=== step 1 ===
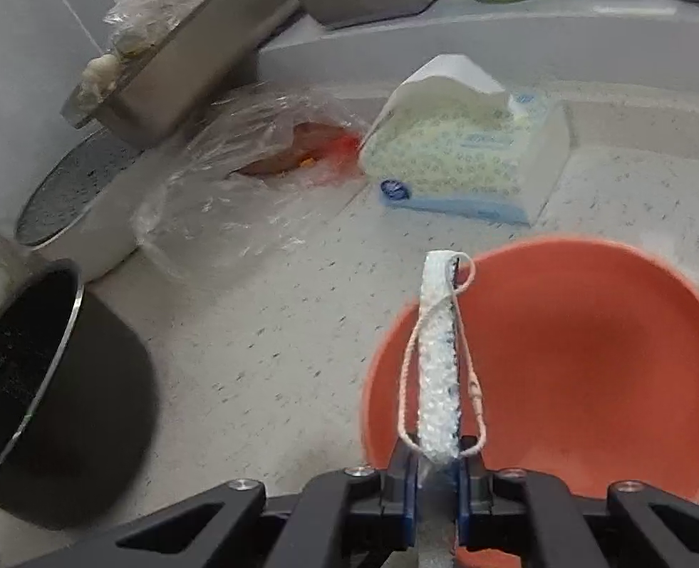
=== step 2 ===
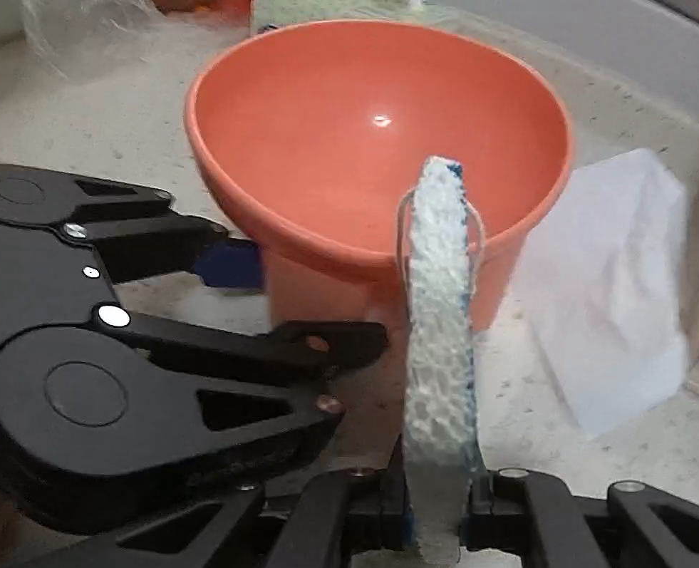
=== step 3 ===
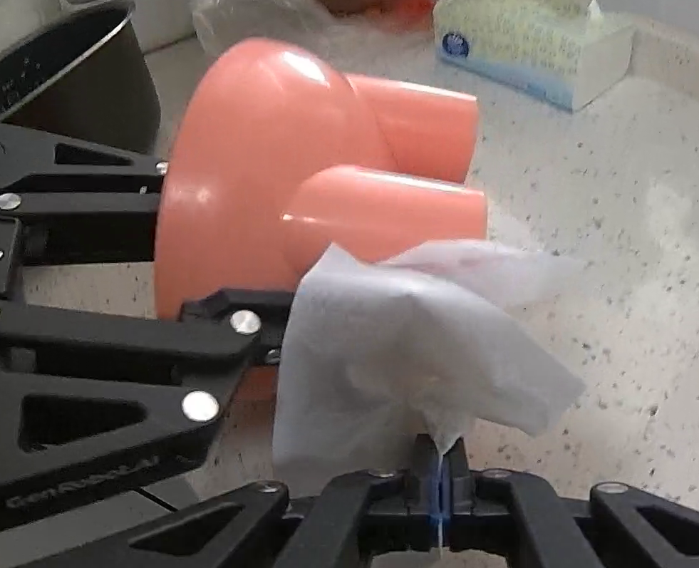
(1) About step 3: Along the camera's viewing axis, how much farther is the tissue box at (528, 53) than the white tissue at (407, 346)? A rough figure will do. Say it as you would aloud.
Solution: twenty-one centimetres
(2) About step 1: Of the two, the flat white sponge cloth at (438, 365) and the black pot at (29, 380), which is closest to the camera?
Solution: the flat white sponge cloth
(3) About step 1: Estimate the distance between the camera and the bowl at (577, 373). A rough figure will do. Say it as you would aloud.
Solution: twenty-two centimetres
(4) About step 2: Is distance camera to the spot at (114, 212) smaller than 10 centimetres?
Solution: no
